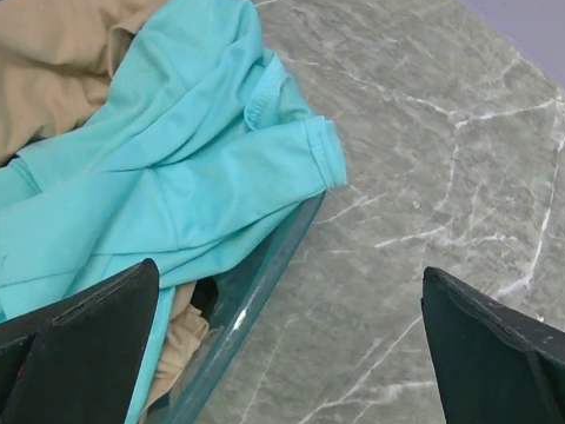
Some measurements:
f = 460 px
Which lies at the greater depth: the surface at x=20, y=267 or the surface at x=245, y=166? That would be the surface at x=245, y=166.
how far away is the surface at x=211, y=15 from the camera in this shot Close to 0.342 m.
What's the front-to-back distance from the surface at x=227, y=220 to the surface at x=558, y=214, relative to the camera? The surface at x=558, y=214 is farther by 0.171 m.
Estimate how far from the lens the surface at x=298, y=75 is. Estimated at 0.466 m.
Estimate how far from the lens the surface at x=430, y=46 is. Close to 0.525 m.
